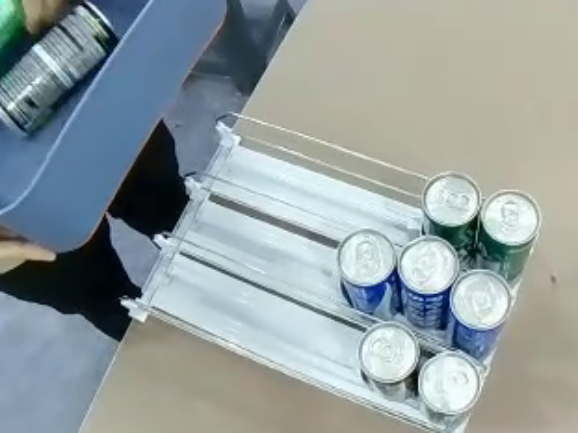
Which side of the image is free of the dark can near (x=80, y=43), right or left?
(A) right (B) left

A

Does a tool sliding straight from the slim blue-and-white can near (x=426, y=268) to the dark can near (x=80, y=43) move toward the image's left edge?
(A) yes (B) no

A

